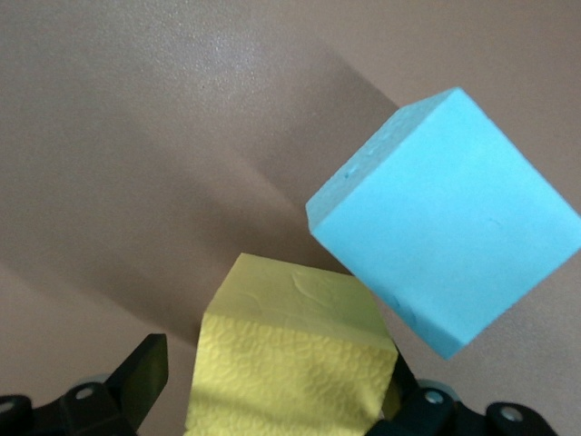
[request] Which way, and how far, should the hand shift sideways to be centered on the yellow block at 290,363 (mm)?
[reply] right: 10
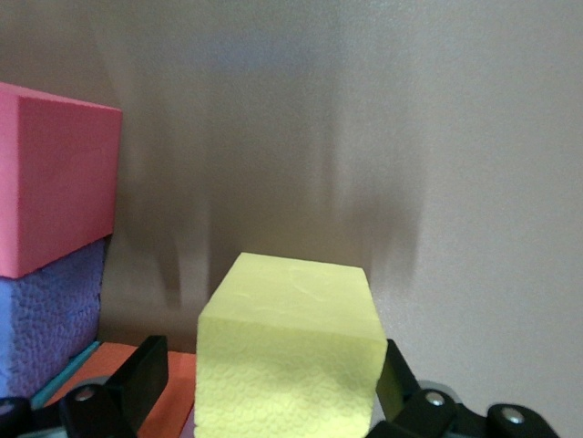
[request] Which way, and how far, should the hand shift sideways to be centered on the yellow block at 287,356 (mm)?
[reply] right: 8
